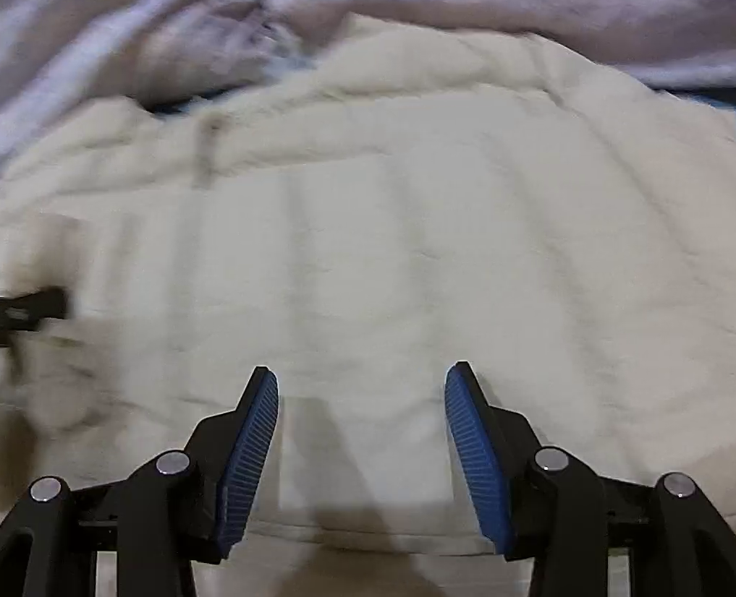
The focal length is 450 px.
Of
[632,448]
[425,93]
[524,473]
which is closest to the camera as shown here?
[524,473]

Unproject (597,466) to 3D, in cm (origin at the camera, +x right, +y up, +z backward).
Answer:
(6.7, -5.1, -11.3)

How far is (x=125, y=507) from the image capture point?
0.211 ft

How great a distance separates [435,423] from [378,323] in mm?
39

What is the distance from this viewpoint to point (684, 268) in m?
0.123

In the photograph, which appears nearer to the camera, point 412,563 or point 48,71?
point 412,563

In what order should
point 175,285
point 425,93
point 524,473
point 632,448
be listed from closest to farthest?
1. point 524,473
2. point 632,448
3. point 175,285
4. point 425,93

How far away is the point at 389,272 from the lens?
159 millimetres

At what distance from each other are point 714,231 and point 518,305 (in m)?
0.080

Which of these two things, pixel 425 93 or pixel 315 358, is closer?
pixel 315 358

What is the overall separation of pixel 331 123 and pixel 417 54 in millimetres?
65

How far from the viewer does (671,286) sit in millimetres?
122

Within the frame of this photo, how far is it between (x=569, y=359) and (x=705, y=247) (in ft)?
0.215

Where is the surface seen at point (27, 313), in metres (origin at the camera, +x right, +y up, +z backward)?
(-0.145, -0.010, -0.150)

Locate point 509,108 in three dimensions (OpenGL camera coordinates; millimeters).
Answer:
(73, 95, -203)

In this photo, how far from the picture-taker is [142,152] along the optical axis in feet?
0.785

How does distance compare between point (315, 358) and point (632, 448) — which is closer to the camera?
point (632, 448)

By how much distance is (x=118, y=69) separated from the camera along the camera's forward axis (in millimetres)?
272

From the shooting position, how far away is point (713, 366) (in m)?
0.106

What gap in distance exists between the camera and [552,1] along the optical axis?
8.05 inches

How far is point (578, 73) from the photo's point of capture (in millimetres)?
212

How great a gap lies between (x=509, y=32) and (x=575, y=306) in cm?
18.9
